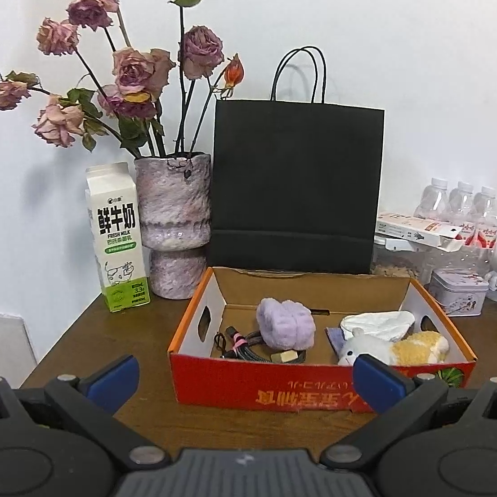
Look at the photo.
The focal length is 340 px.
**Imagine arms parked at each side of the frame. Which arm, left or right, would need to stretch more to reach the milk carton near <111, 196>?**
right

**Suppose the planner flips the frame vertically. Which side, right or left, holds the milk carton near <111, 196>?**
left

